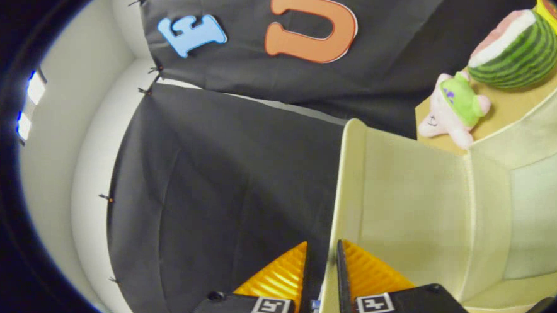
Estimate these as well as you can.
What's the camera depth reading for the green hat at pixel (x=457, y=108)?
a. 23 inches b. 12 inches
b
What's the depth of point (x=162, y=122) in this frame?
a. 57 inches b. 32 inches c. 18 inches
b
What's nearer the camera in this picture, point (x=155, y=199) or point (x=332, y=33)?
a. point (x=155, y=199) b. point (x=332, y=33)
b
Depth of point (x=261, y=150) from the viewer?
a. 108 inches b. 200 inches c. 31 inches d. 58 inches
c
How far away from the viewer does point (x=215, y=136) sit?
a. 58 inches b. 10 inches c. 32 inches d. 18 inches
c
